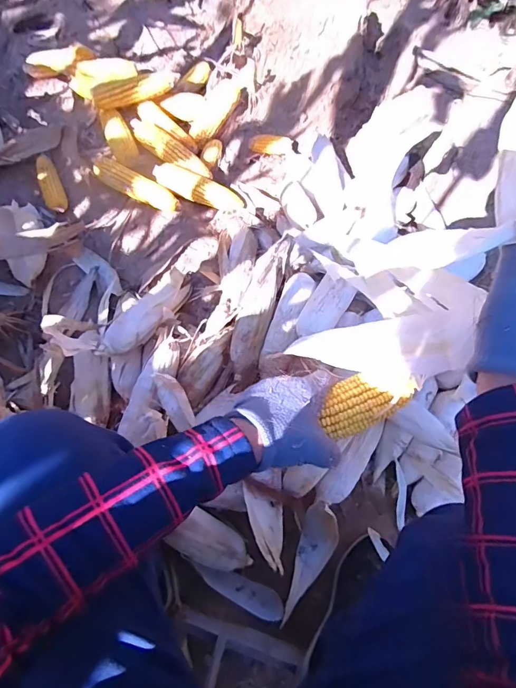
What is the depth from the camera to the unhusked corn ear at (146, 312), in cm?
70.5
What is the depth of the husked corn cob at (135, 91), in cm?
84.6
